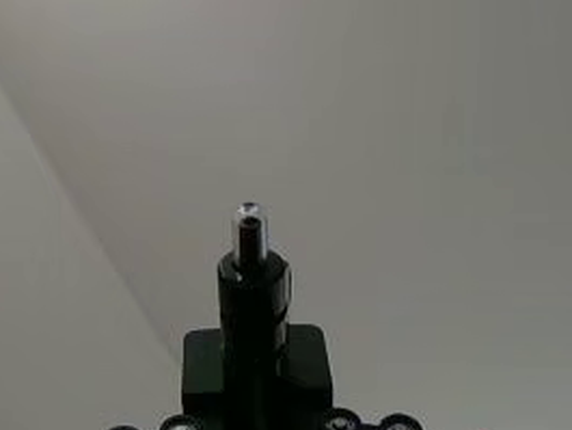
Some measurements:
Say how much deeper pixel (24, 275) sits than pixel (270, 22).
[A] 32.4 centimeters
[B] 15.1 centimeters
A
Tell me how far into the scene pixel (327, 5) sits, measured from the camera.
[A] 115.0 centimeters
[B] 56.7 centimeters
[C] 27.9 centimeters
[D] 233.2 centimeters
B
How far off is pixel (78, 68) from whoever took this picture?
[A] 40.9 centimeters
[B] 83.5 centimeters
B
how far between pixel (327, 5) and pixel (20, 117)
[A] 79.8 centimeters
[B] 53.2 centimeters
B
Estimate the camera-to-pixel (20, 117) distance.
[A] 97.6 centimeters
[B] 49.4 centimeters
A
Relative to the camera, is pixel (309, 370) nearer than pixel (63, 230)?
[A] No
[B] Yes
B
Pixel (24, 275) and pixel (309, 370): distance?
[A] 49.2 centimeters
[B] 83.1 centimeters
B
